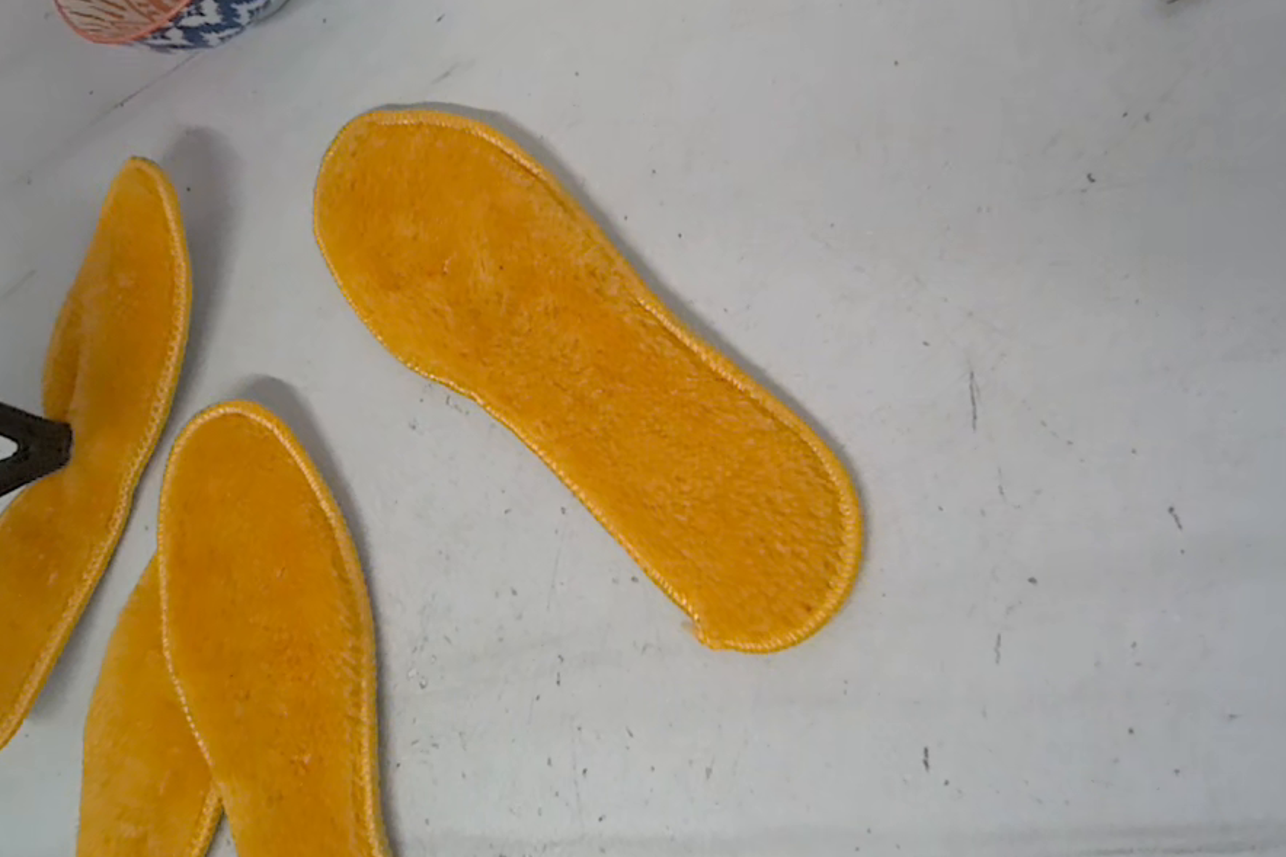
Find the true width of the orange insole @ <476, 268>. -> 5.9 cm.
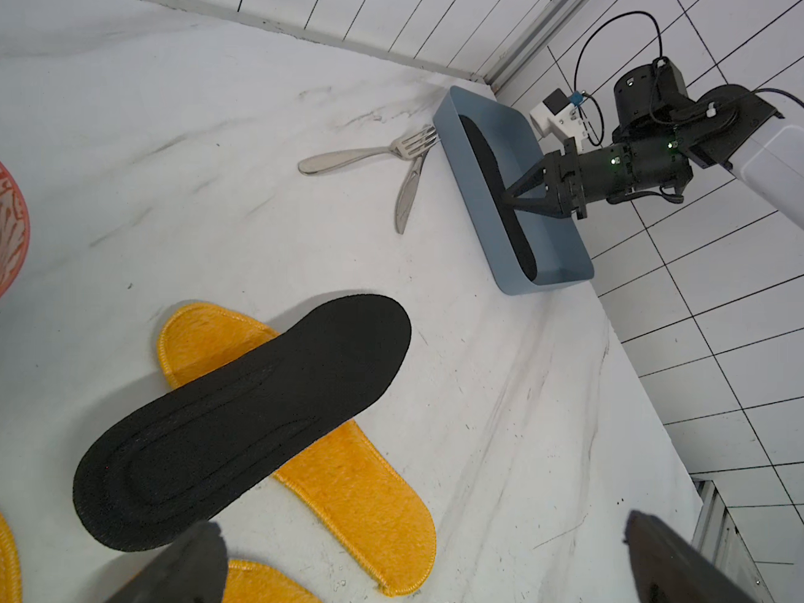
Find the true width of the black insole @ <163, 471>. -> 6.7 cm.
